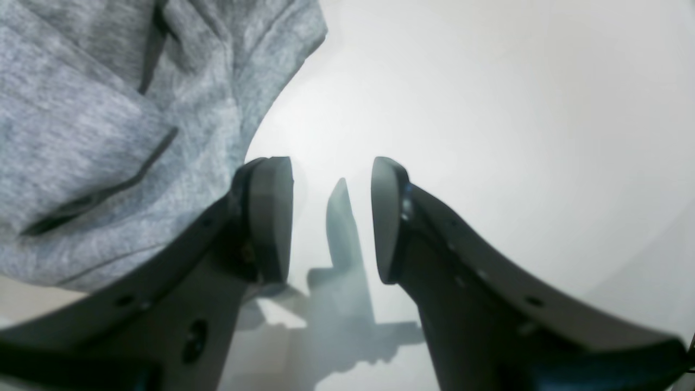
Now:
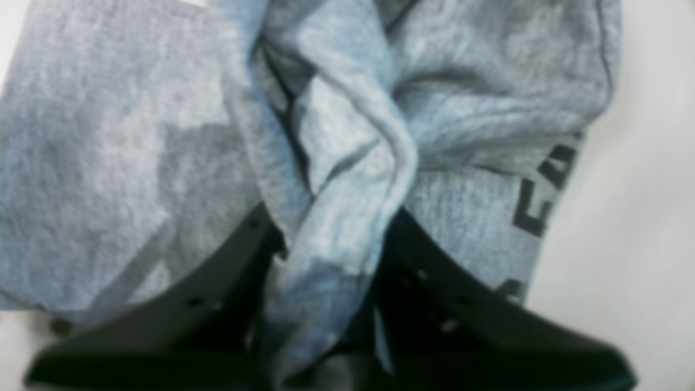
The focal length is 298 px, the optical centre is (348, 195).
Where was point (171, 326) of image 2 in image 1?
on the gripper
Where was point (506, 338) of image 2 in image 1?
on the gripper
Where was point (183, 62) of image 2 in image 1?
out of view
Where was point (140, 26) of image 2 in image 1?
out of view
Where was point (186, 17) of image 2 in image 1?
out of view
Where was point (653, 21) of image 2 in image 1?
out of view
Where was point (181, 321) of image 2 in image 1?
on the gripper
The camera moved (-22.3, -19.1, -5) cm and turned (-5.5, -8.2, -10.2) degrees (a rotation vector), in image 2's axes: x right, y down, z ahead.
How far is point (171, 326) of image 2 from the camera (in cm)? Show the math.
In image 1: it moves with the camera, so can't triangulate
Estimated depth ≈ 5.0 cm
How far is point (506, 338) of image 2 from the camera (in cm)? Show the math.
In image 1: it moves with the camera, so can't triangulate
Estimated depth ≈ 5.0 cm
